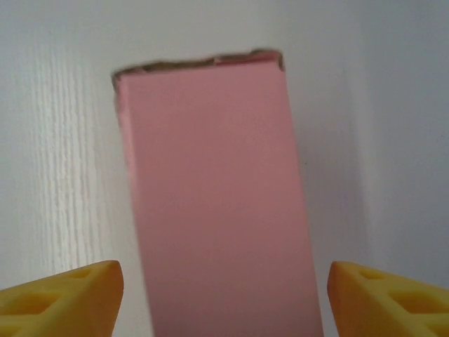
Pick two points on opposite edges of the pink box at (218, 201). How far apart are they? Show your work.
True span ≈ 4.4 cm
Edge pixels: (134, 214), (301, 190)
Span in the image = sqrt((301 - 134)^2 + (214 - 190)^2) = 169 px
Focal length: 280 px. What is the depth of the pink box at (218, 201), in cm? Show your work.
Depth = focal length * true span / span in the image = 280 * 4.4 / 169 = 7.3 cm
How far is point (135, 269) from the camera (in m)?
0.158
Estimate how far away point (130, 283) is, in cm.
15.8
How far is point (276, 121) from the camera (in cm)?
7.2
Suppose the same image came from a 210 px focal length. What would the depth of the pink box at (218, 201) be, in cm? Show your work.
Depth = focal length * true span / span in the image = 210 * 4.4 / 169 = 5.5 cm
